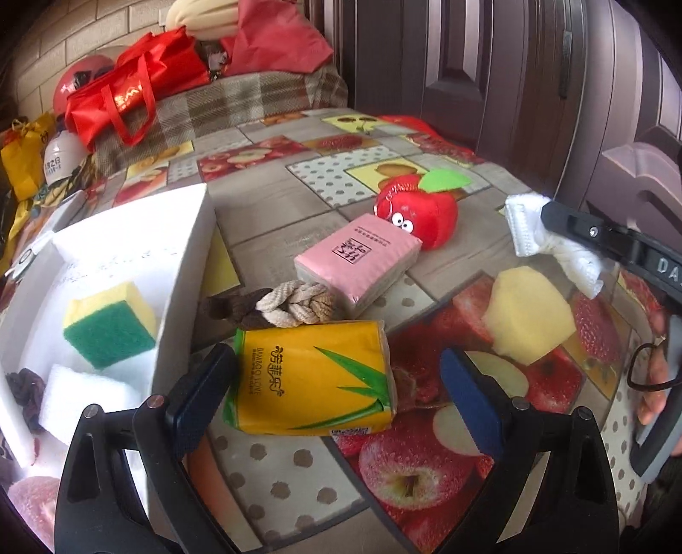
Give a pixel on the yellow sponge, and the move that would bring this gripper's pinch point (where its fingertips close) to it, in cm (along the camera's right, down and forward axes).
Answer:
[529,315], offset (11.0, -1.4, -1.0)

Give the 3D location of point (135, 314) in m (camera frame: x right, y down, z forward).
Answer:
(-0.117, 0.021, 0.118)

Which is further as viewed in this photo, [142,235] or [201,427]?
[142,235]

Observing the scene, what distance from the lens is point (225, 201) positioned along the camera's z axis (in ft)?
0.861

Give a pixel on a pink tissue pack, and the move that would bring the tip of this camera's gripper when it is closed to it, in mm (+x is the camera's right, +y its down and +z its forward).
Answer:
[358, 260], offset (13, -46, 24)

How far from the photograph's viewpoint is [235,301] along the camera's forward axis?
0.116 meters

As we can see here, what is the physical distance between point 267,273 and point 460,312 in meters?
0.138

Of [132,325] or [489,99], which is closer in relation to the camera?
[132,325]

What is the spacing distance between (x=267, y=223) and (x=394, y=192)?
117 mm

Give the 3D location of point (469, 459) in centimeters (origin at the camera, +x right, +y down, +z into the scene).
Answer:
(6.6, 9.0, 9.6)

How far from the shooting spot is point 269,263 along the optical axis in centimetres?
19.5

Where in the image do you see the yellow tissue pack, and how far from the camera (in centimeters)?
(311, 379), 10.3 centimeters

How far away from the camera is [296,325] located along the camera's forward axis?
0.388 feet

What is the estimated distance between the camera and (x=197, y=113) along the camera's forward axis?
0.506 metres

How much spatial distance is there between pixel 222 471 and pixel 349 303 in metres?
0.113

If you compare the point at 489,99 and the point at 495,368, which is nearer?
the point at 495,368

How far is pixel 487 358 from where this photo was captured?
13.5 centimetres

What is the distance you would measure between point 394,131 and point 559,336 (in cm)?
43.8

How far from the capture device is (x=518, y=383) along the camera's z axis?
4.77 inches

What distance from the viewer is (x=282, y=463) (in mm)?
100
